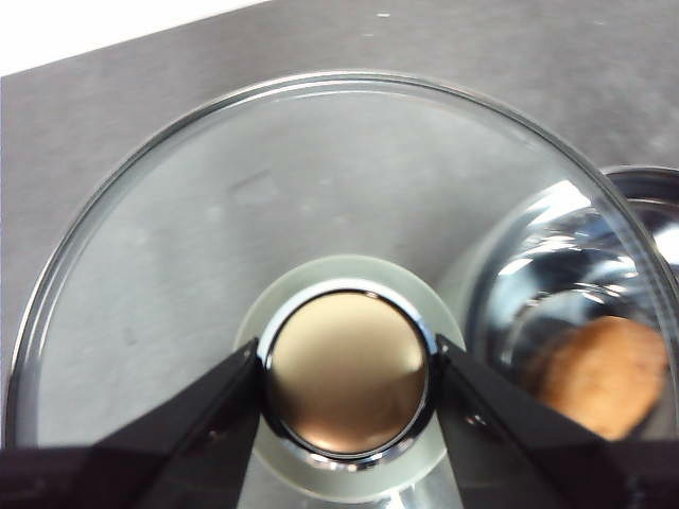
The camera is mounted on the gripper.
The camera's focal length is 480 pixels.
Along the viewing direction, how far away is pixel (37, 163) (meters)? 0.446 m.
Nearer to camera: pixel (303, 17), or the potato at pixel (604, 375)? The potato at pixel (604, 375).
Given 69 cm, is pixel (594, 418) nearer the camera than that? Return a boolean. True
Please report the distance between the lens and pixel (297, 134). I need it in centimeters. 45.8 cm.
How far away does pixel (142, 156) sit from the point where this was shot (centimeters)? 17.2 cm.
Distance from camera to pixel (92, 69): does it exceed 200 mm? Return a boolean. True
